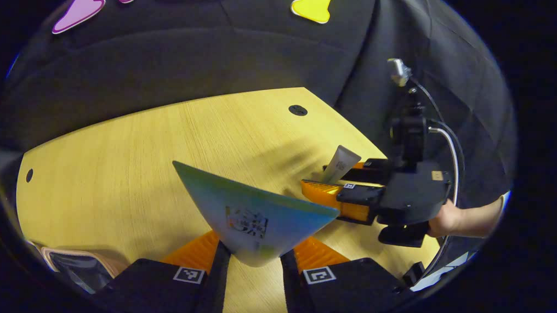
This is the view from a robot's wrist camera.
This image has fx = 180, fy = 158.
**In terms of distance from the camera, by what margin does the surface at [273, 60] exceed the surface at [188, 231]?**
Roughly 20.0 centimeters farther from the camera.

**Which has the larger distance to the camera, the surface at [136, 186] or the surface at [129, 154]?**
The surface at [129, 154] is the farther one.

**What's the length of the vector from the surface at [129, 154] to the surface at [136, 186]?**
Roughly 8.8 centimeters in a straight line.

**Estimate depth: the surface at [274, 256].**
I'd say 8.6 centimeters.

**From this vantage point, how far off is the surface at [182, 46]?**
About 24.6 centimeters.

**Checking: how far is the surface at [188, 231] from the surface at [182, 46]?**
Roughly 38.2 centimeters.

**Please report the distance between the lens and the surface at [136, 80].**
Estimated at 24.6 centimeters.

